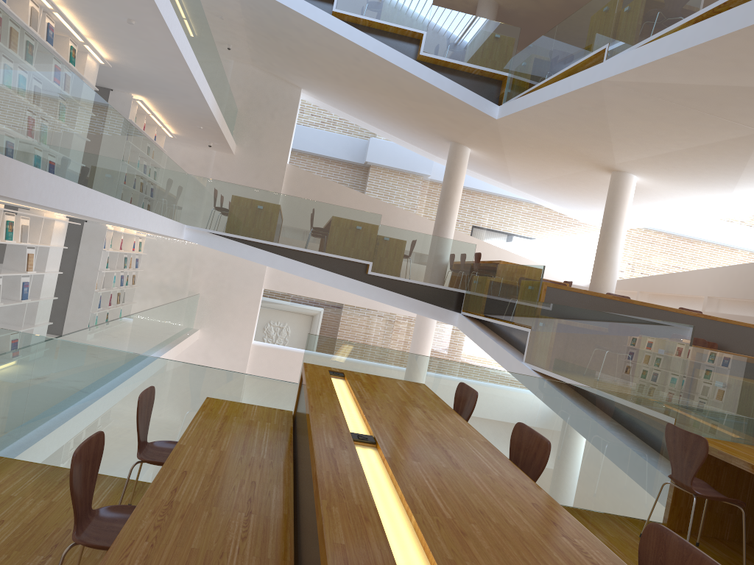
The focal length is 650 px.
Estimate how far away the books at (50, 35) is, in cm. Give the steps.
Endpoints: (50, 22), (49, 43)
True size ≈ 22.0 cm
Size in the image = sqrt((50 - 49)^2 + (43 - 22)^2) = 21 px
Depth = focal length * true size / size in the image = 650 * 22.0 / 21 = 681.0 cm
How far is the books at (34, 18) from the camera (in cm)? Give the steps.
Endpoints: (35, 6), (34, 29)
True size ≈ 22.7 cm
Size in the image = sqrt((35 - 34)^2 + (29 - 6)^2) = 23 px
Depth = focal length * true size / size in the image = 650 * 22.7 / 23 = 641.5 cm
